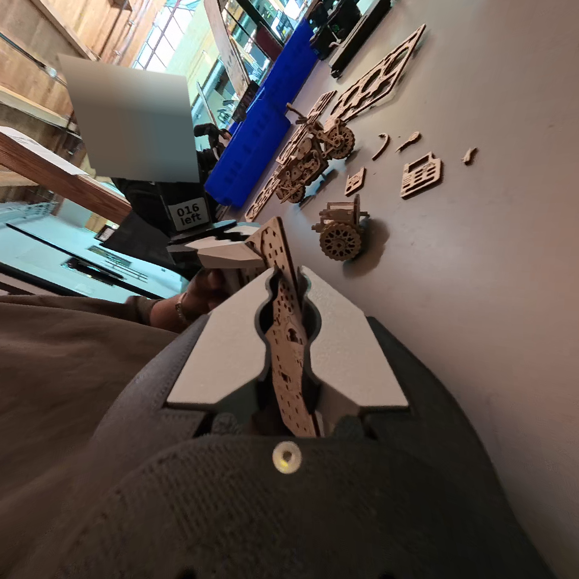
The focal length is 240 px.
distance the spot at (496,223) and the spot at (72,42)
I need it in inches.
They're about 249.7 inches apart.
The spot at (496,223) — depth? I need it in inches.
5.0 inches, roughly.
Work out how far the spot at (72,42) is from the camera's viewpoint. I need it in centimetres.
379.2 centimetres.
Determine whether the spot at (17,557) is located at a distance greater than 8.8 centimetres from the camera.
yep
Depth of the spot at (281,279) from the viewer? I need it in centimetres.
14.5 centimetres or so.
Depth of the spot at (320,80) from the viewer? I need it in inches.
It's 25.1 inches away.
